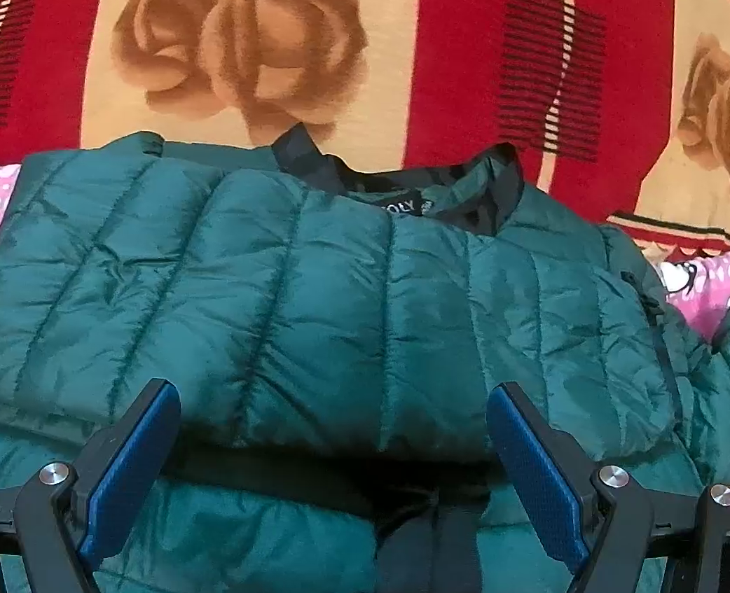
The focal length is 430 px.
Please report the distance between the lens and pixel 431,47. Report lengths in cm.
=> 28.2 centimeters
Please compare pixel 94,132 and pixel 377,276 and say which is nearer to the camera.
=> pixel 377,276
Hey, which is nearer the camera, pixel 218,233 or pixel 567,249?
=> pixel 218,233
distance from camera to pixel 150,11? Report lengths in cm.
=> 25.0 centimeters
